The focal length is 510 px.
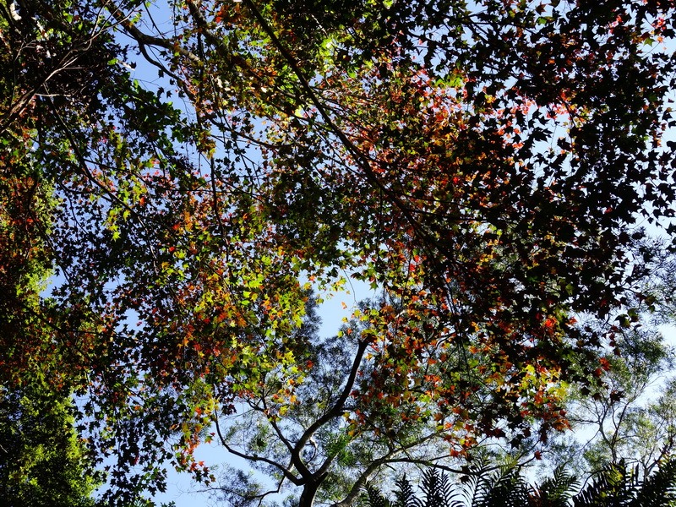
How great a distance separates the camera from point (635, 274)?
5461 mm

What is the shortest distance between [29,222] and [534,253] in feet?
34.1

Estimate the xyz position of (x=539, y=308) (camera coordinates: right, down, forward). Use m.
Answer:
(2.30, 0.63, 5.87)

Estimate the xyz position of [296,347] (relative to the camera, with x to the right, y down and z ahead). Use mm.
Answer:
(-758, 1708, 9305)

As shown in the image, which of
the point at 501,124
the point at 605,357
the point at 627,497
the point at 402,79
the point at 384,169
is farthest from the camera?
the point at 605,357

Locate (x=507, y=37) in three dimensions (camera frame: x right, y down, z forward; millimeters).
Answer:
(1963, -2502, 5949)

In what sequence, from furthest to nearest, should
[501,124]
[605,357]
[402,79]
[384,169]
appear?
[605,357]
[402,79]
[384,169]
[501,124]

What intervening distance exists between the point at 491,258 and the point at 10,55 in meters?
8.08

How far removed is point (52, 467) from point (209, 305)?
11713 millimetres

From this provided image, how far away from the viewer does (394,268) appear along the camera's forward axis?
819cm

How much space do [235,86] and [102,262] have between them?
12.2 ft

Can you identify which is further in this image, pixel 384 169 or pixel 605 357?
pixel 605 357

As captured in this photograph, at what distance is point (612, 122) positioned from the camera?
5.38 meters

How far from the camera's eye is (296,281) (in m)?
9.78

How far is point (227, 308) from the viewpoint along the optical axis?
334 inches

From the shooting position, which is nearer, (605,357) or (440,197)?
(440,197)

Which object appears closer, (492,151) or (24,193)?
(492,151)

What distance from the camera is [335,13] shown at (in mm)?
6621

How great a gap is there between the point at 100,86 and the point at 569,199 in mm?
6172

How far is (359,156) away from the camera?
6.12 metres

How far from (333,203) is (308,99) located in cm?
192

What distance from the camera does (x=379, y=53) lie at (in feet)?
23.1

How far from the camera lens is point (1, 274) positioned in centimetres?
1121
